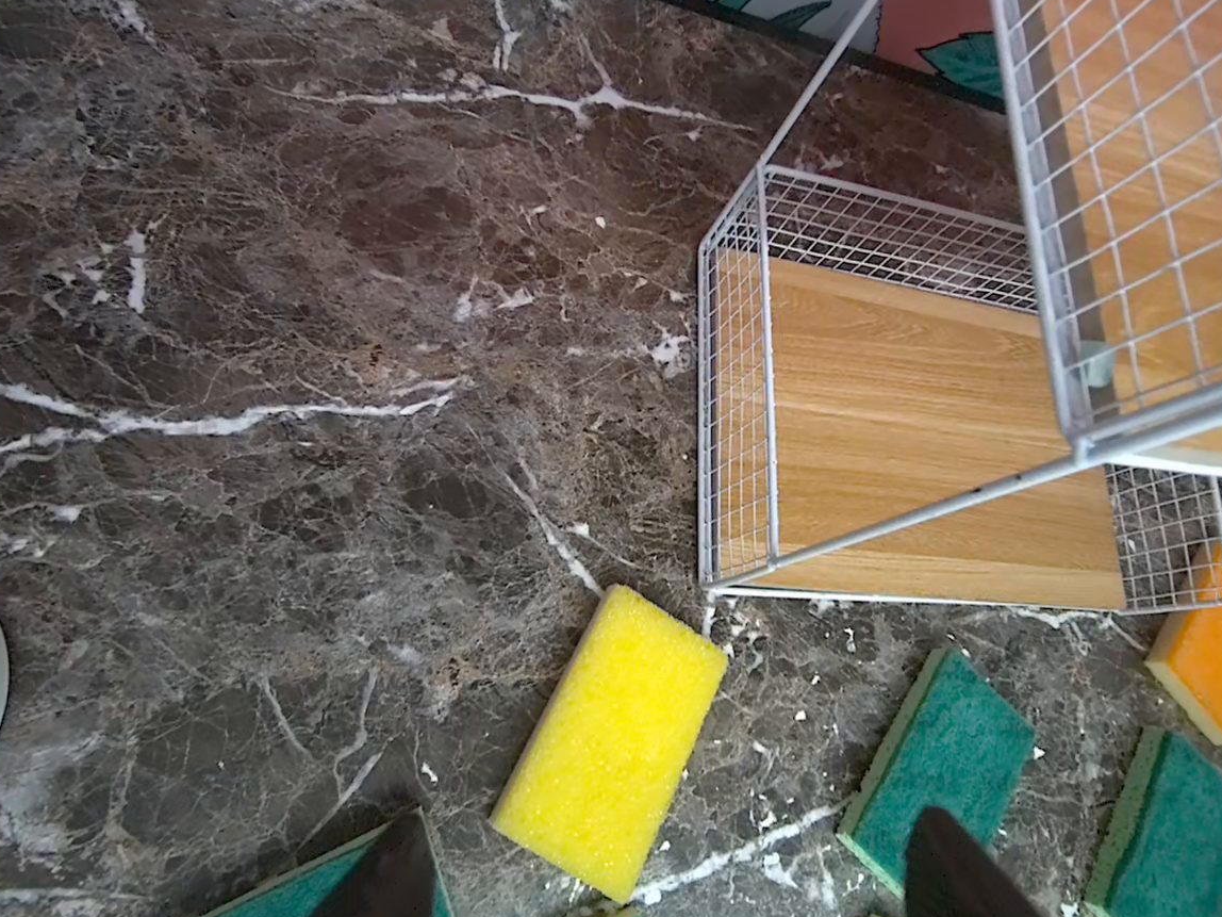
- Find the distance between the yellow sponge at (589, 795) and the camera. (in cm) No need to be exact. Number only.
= 33
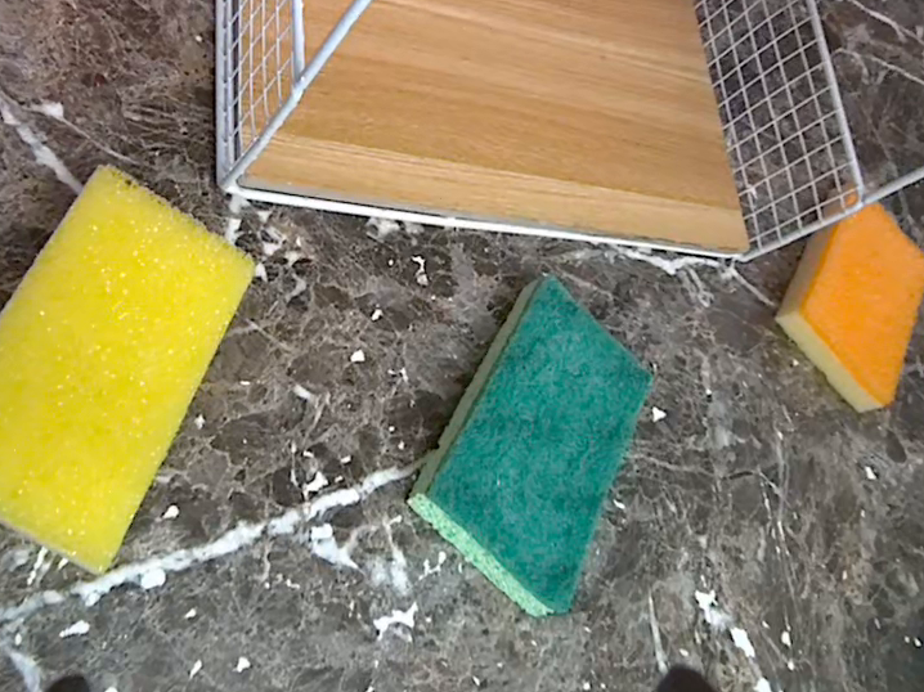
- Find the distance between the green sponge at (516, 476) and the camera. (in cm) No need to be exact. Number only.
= 35
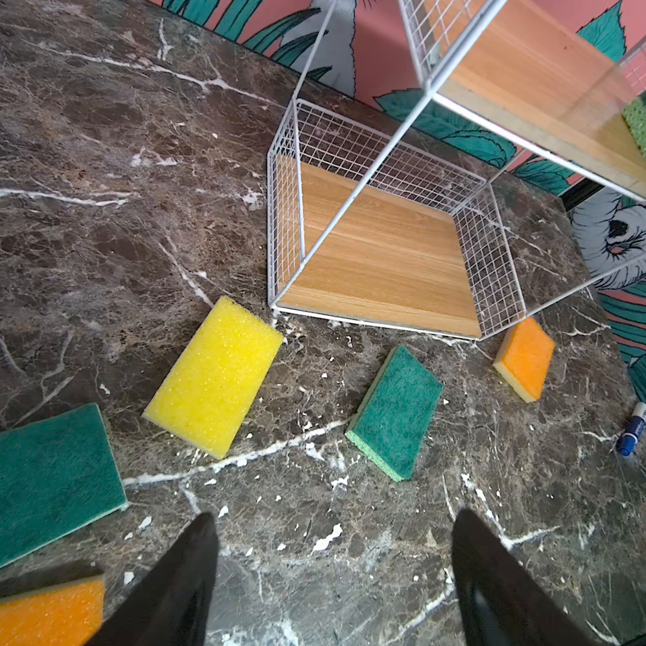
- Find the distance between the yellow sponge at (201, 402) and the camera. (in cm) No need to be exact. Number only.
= 29
